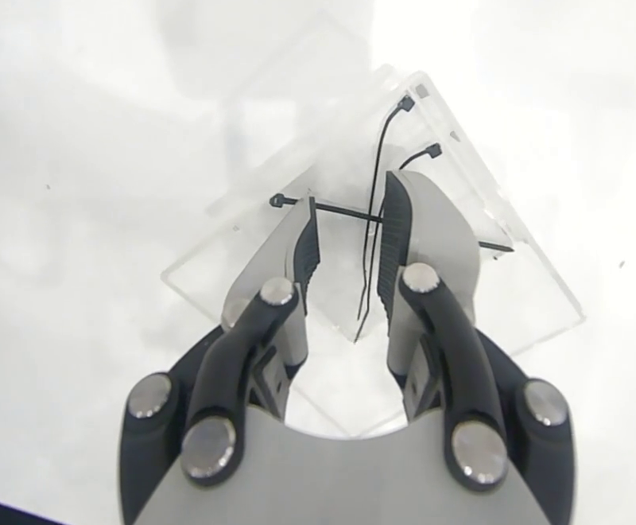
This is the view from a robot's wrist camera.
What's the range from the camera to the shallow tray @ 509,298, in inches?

Looking through the camera, the shallow tray @ 509,298 is about 6 in away.

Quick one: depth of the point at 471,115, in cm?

The point at 471,115 sits 12 cm from the camera.

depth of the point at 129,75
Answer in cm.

Seen from the camera, the point at 129,75 lies at a depth of 12 cm.

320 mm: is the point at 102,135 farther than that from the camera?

no

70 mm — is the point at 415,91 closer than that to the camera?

no

